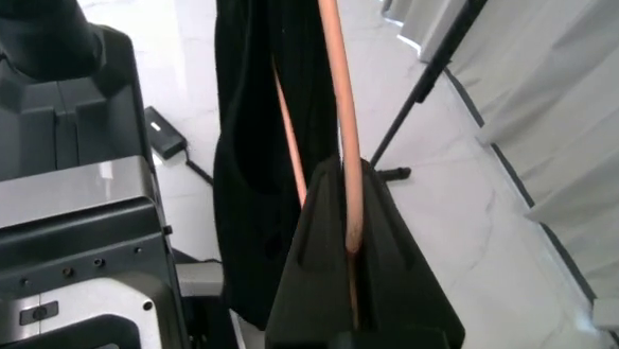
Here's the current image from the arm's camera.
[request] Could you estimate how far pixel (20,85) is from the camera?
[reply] About 372 mm.
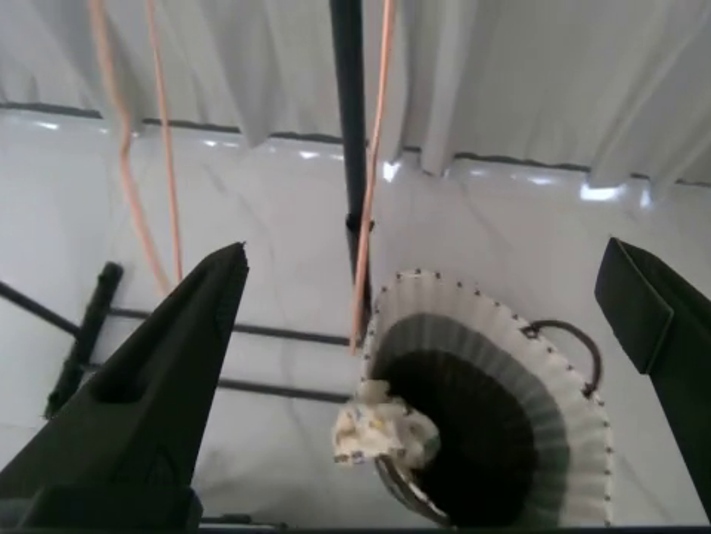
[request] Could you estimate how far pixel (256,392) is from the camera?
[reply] About 1188 mm.
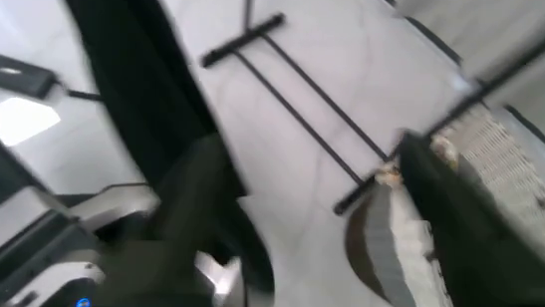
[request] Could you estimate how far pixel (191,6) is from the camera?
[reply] About 1302 mm.
